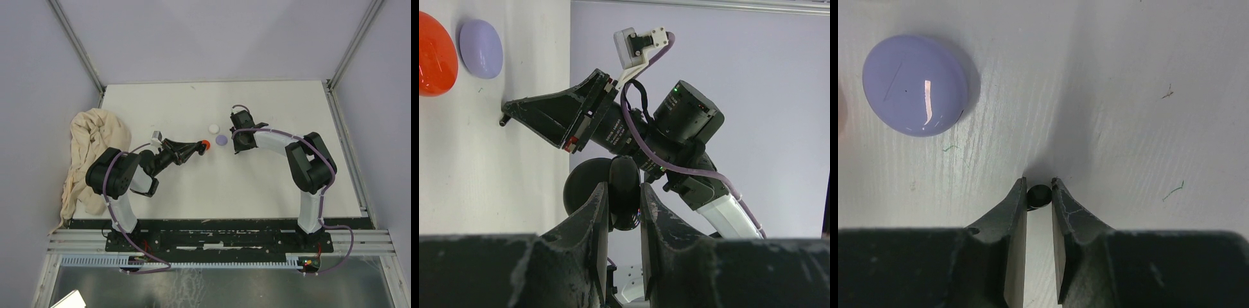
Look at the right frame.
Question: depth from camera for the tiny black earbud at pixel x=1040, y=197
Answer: I'd say 5.9 in.

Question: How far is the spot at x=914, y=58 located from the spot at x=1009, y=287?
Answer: 4.1 in or so.

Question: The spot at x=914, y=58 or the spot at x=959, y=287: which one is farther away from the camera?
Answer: The spot at x=914, y=58 is the farther one.

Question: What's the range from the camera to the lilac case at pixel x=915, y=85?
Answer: Estimated at 4.6 in.

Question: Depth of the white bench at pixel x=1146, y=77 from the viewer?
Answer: 5.1 in, roughly.

